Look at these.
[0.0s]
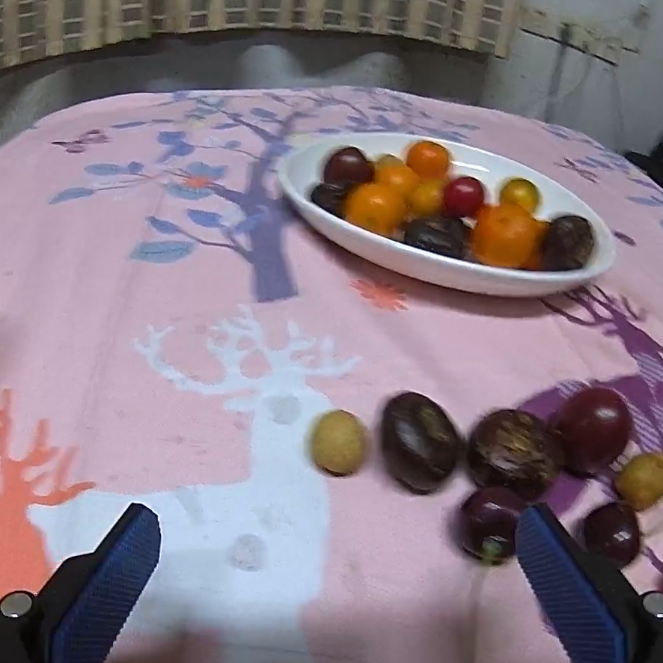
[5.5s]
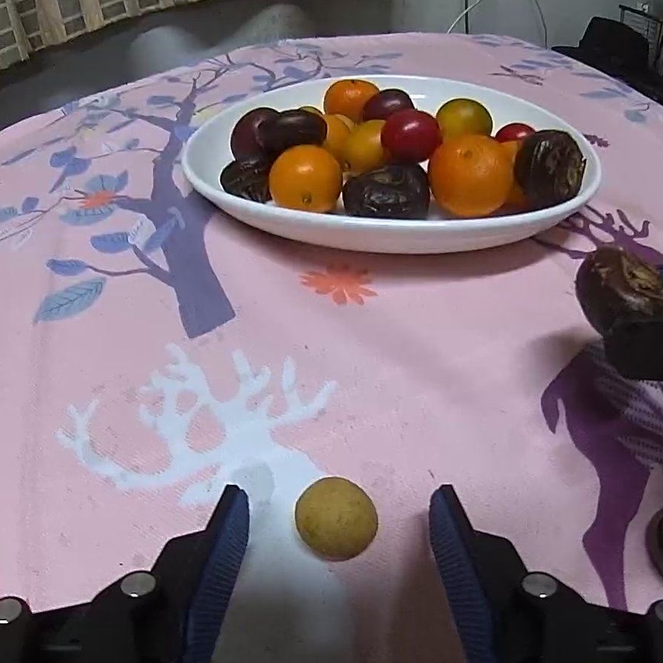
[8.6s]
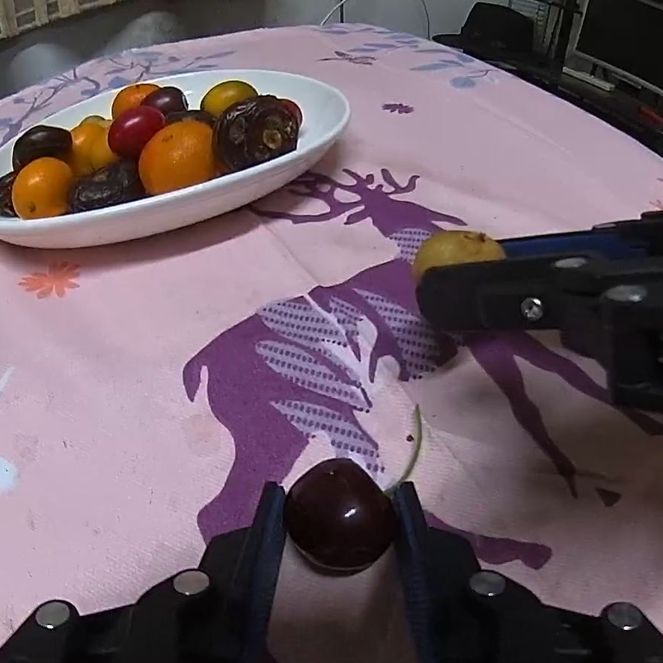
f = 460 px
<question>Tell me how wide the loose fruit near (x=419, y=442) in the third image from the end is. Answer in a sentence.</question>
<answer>The span of the loose fruit near (x=419, y=442) in the third image from the end from edge to edge is 1.4 inches.</answer>
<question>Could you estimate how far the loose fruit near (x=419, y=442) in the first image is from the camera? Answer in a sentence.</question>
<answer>The picture puts the loose fruit near (x=419, y=442) in the first image at a depth of 6.4 inches.</answer>
